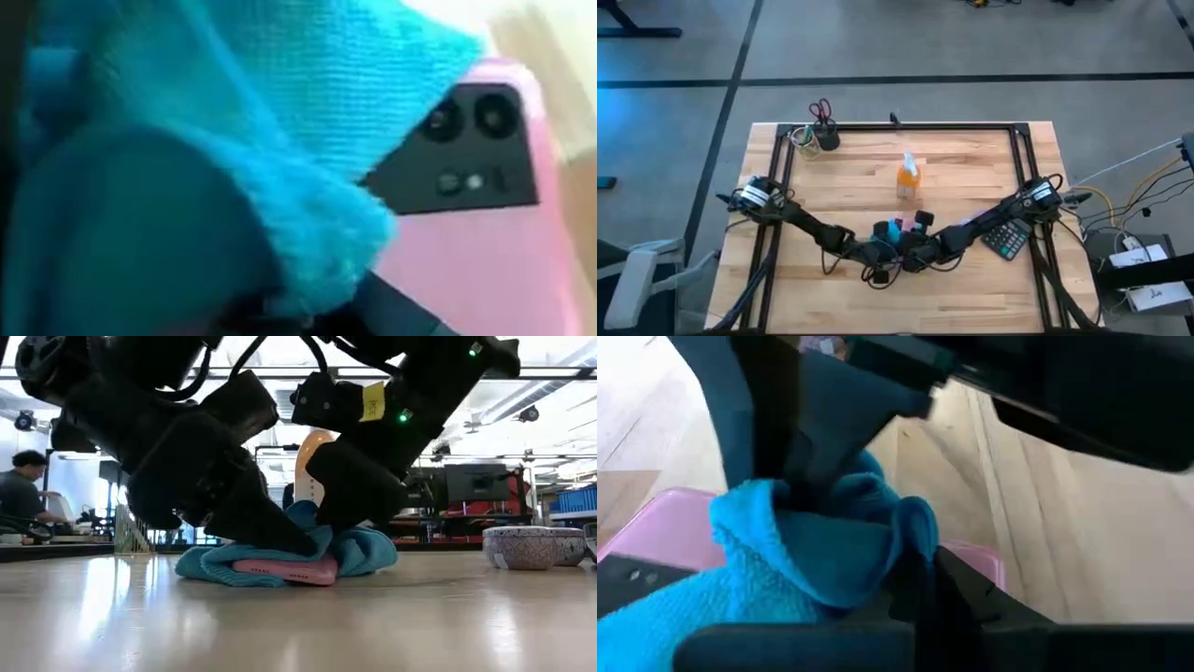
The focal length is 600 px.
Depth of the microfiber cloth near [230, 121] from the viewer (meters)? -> 0.093
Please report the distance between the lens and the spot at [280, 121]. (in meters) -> 0.096
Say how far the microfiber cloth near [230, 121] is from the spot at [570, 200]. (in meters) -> 0.121
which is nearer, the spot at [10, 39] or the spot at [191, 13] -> spot at [10, 39]
